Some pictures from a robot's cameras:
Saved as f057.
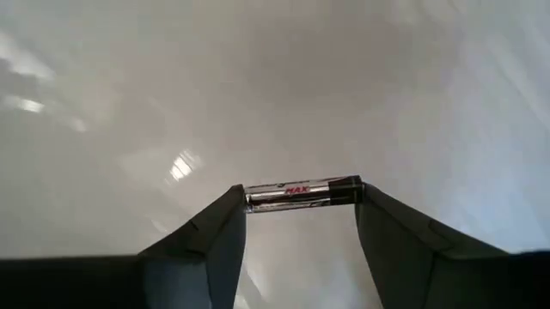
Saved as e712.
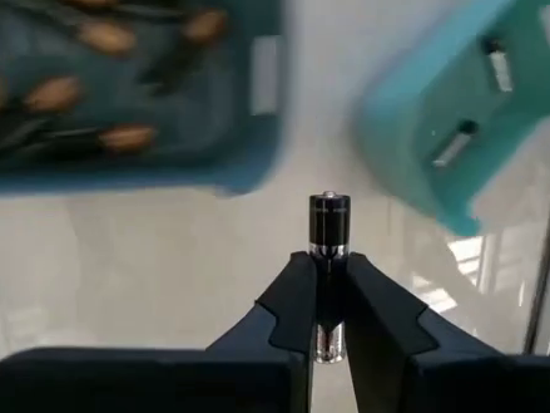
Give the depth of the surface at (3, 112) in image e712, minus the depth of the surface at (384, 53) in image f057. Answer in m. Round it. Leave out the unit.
0.04
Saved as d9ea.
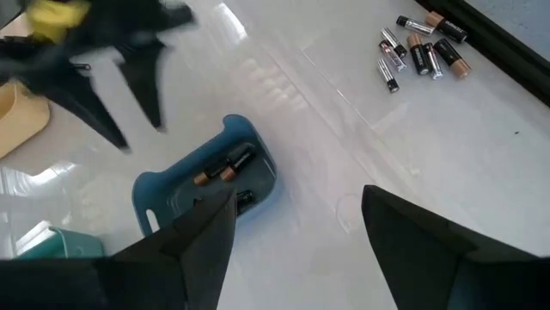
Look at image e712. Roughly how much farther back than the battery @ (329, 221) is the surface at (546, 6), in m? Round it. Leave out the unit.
0.15
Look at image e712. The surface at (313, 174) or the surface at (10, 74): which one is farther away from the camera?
surface at (313, 174)
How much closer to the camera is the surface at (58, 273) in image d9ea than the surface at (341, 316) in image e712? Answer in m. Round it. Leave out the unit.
0.06
